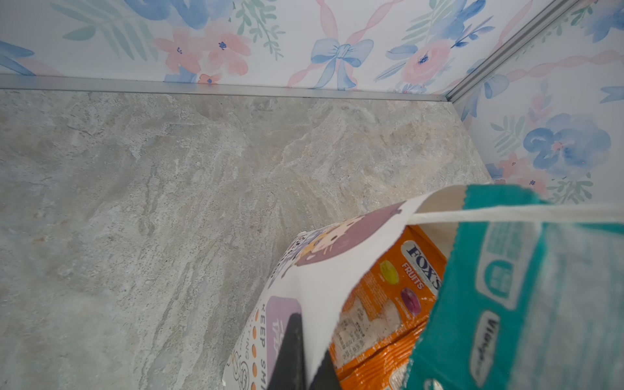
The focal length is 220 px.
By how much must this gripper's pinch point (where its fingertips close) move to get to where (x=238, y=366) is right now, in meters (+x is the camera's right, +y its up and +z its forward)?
(-0.061, -0.089, 0.098)

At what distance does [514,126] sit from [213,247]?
0.854 metres

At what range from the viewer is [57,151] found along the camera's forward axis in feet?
0.927

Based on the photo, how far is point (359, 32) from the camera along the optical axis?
0.435 metres

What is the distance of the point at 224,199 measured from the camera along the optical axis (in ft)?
1.113

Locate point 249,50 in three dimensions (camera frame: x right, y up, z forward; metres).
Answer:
(-0.103, 0.248, 0.390)

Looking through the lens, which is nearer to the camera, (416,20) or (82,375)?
(82,375)

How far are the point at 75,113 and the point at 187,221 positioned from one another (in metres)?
0.210

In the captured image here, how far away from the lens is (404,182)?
19.92 inches

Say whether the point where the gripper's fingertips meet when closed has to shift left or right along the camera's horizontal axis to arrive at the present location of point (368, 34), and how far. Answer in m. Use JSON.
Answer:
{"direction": "right", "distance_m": 0.124}

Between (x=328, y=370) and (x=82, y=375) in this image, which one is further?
(x=82, y=375)

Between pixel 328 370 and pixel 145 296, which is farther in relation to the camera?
pixel 145 296

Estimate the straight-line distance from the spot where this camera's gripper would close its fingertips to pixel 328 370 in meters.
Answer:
0.032

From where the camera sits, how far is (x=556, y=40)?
54.5cm

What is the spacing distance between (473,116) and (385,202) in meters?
0.538

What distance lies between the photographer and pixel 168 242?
293 millimetres

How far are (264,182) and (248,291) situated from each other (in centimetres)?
16.2

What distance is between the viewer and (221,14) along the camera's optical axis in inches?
12.81

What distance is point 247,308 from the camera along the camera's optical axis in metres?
0.300

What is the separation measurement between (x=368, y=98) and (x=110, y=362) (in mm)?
643

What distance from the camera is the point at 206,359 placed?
0.266m

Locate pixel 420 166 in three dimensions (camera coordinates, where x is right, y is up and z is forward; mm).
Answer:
(282, 75, 548)

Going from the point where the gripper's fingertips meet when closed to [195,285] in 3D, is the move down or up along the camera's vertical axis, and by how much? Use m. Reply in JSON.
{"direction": "down", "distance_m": 0.056}

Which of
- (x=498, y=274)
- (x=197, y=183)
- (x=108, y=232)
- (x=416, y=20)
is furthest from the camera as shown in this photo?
(x=416, y=20)

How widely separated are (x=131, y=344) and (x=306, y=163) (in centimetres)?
33.9

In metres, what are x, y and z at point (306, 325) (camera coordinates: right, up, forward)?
(0.000, -0.044, 0.080)

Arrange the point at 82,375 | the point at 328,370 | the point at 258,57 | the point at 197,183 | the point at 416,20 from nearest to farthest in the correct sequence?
the point at 328,370, the point at 82,375, the point at 197,183, the point at 258,57, the point at 416,20
